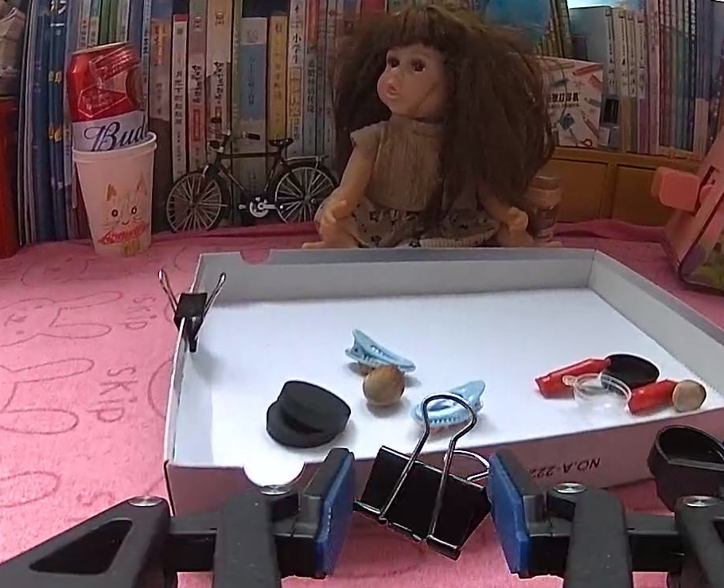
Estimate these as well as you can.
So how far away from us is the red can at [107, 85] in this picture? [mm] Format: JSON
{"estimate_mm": 432}
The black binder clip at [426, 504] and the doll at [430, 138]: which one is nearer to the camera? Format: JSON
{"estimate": "black binder clip"}
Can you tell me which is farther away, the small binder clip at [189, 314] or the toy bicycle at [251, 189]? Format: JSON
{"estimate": "toy bicycle"}
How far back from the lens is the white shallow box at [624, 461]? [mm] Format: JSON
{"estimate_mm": 225}
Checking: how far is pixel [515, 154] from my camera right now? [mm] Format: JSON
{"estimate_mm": 473}
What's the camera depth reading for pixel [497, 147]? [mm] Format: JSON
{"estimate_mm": 469}
